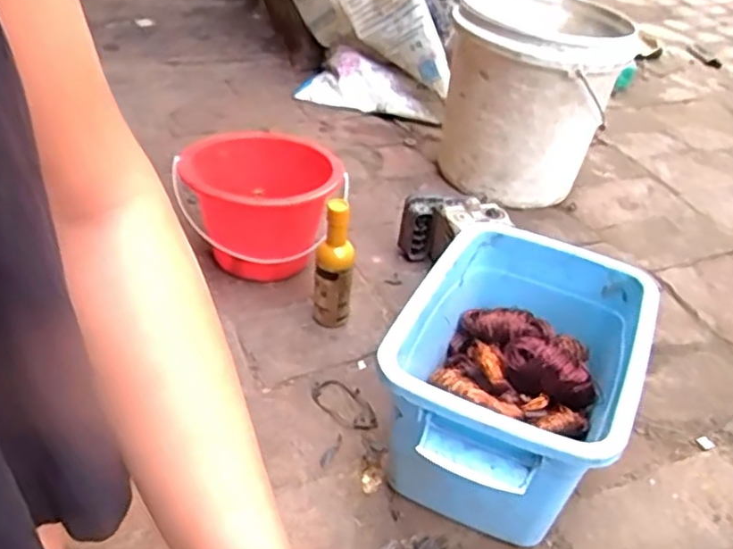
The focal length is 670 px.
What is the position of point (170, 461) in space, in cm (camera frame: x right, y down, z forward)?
(-9.0, 8.7, 30.5)

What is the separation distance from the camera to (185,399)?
12.49 inches

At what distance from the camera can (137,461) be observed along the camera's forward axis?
310 millimetres

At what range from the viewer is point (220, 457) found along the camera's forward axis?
309 millimetres

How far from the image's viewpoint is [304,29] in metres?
1.375

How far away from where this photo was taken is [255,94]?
4.345ft

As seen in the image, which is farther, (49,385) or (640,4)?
(640,4)

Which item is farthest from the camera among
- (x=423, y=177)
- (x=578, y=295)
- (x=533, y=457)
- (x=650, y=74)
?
(x=650, y=74)

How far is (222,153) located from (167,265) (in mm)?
577

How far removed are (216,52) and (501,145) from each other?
717 mm

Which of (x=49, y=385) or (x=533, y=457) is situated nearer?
(x=49, y=385)

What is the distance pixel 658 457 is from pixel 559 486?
0.230 meters

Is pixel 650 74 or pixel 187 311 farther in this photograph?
pixel 650 74

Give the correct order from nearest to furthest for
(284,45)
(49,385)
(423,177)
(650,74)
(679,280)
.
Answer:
(49,385) < (679,280) < (423,177) < (284,45) < (650,74)

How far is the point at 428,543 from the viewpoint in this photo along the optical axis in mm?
564

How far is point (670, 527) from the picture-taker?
595 mm

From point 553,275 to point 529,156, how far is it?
355 millimetres

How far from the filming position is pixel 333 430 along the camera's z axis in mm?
655

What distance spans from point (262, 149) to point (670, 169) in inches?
31.05

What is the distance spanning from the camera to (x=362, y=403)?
0.690m

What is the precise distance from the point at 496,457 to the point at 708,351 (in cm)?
45.6

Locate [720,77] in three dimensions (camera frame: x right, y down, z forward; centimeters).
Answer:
(89.2, -49.2, 171.9)

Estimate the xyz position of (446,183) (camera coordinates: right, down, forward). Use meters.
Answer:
(0.130, -0.144, 1.099)
